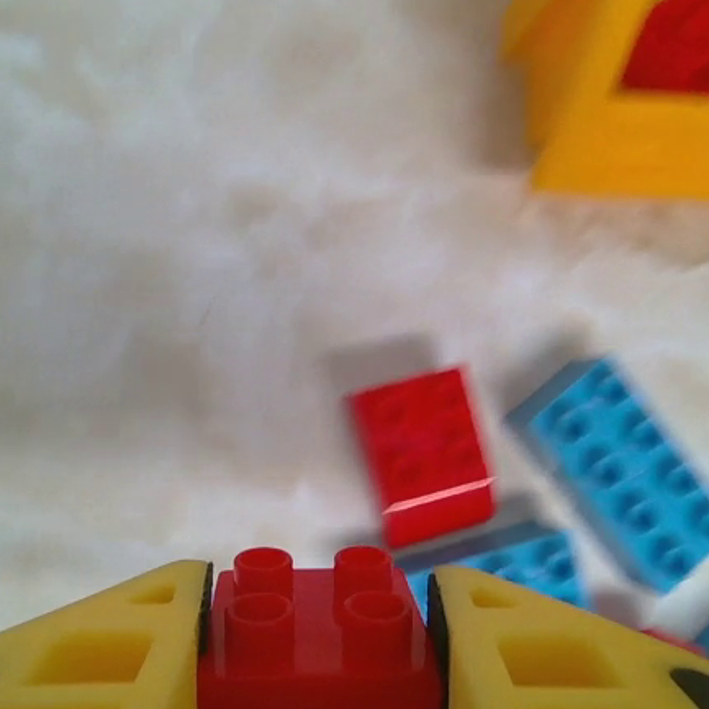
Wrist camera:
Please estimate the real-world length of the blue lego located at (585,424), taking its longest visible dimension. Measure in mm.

65 millimetres end to end.

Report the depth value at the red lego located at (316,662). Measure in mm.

The depth is 78 millimetres.

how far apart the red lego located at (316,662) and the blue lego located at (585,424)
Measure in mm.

It's about 125 millimetres.

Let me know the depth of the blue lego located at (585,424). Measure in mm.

177 millimetres, roughly.

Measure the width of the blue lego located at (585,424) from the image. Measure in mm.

It's about 33 millimetres across.

